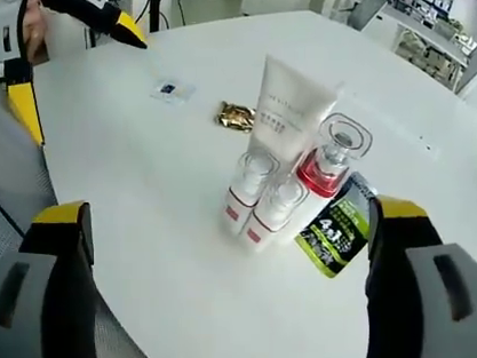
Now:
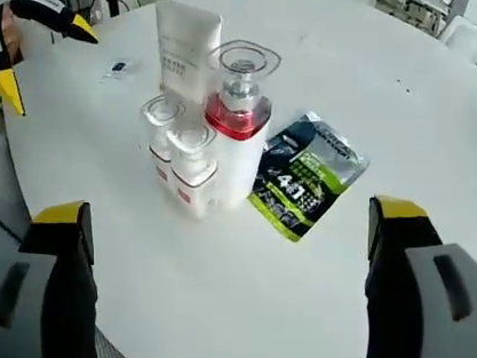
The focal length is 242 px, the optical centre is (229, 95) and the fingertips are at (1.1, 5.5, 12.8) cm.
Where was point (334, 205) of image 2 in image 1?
[364, 248]
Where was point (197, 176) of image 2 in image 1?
[279, 223]
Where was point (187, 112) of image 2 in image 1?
[281, 168]
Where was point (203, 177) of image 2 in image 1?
[282, 224]
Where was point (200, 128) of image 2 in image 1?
[294, 184]
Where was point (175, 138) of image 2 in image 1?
[271, 192]
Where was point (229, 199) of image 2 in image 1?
[282, 239]
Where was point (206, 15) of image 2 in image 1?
[324, 92]
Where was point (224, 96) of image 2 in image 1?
[320, 160]
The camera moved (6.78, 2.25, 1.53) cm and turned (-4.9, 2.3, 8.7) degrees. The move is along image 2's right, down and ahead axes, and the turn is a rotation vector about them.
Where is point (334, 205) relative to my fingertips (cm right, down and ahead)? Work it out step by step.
In image 1: (364, 248)
Lens distortion: too large to triangulate
Estimated depth ≈ 22.9 cm
Right of the camera ≈ 11.5 cm
Down from the camera ≈ 12.1 cm
Offset = (right, down, depth) - fingertips = (11.5, 12.1, 22.9) - (1.1, 5.5, 12.8) = (10.4, 6.6, 10.1) cm
Between the fingers? no
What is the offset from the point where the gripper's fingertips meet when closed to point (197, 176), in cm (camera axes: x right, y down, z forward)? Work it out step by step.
In image 1: (279, 223)
Lens distortion: too large to triangulate
Estimated depth ≈ 16.2 cm
Right of the camera ≈ -2.3 cm
Down from the camera ≈ 5.7 cm
Offset = (right, down, depth) - fingertips = (-2.3, 5.7, 16.2) - (1.1, 5.5, 12.8) = (-3.4, 0.2, 3.4) cm
Between the fingers? no
